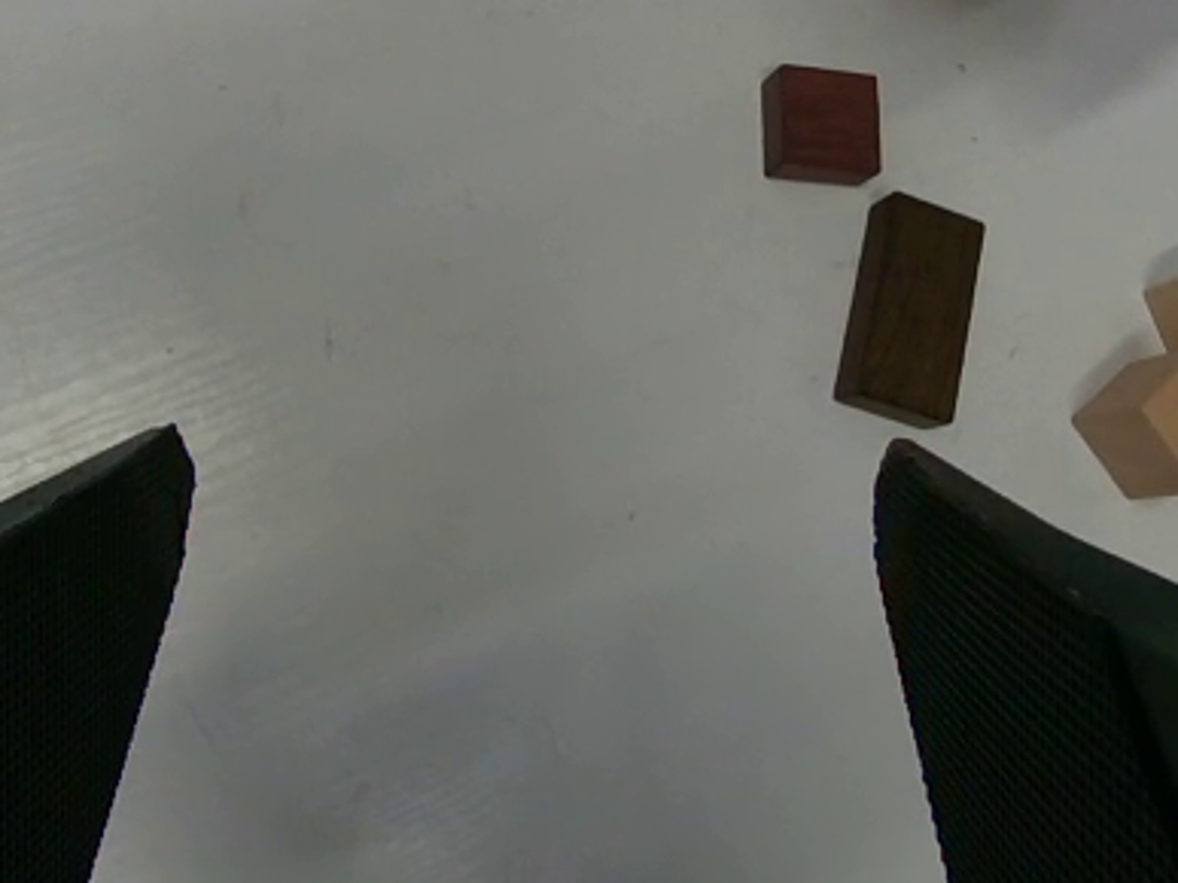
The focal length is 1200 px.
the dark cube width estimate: 0.032 m
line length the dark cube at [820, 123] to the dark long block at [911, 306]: 0.056 m
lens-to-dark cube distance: 0.327 m
